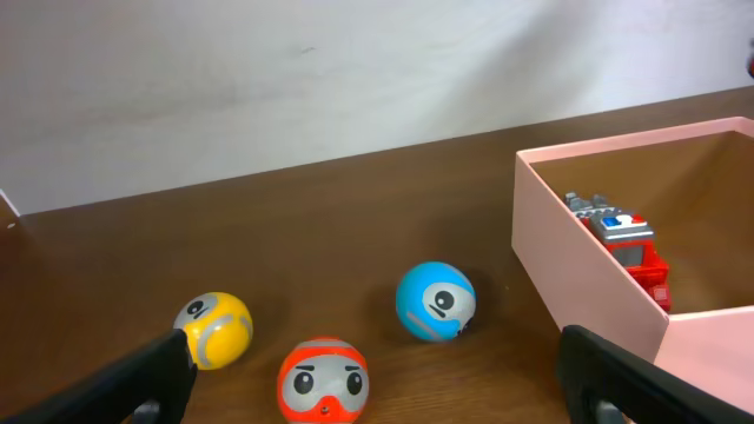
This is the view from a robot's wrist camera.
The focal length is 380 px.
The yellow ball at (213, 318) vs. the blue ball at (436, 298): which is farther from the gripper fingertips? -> yellow ball
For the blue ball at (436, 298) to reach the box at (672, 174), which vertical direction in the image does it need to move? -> up
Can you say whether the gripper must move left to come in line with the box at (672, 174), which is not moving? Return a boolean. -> False
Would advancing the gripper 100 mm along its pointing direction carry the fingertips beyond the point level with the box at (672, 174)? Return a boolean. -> False
